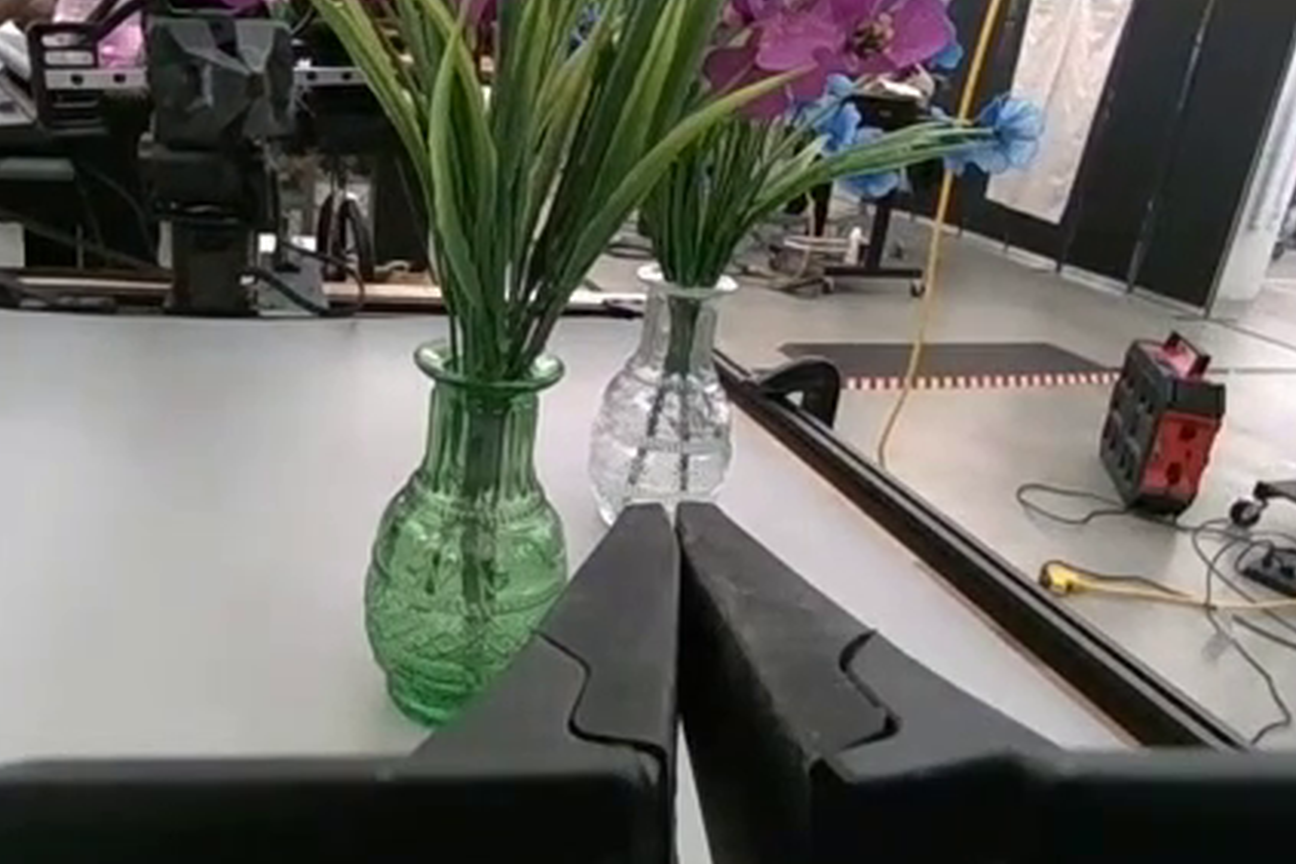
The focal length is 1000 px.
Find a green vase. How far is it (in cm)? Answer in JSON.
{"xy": [464, 577], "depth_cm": 33.6}
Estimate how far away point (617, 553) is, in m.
0.090
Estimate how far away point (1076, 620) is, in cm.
45.5
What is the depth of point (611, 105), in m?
0.314
